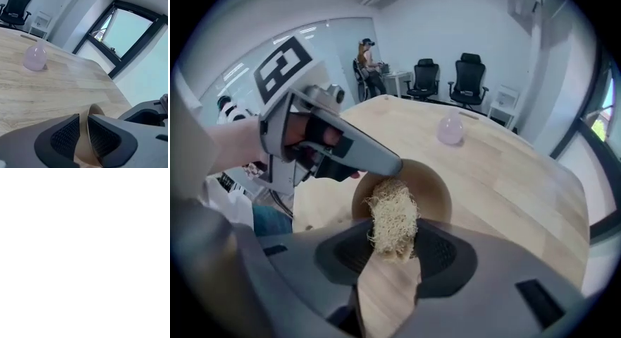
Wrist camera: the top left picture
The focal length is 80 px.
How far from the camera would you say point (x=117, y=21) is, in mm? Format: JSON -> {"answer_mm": 1105}
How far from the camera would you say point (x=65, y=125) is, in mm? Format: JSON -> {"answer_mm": 80}
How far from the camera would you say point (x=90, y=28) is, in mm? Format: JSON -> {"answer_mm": 1273}
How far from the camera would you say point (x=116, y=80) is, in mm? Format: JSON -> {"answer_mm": 1049}
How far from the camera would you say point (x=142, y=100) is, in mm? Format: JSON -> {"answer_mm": 822}
